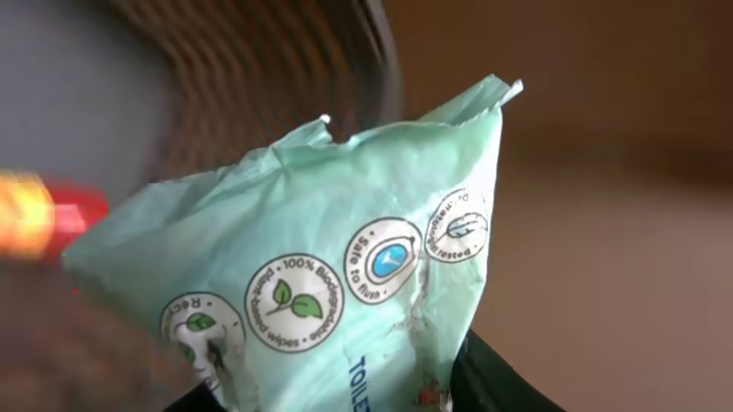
How big is the gap between the gripper tips and the pale green packet located at (343, 229)? -> 1.6 inches.
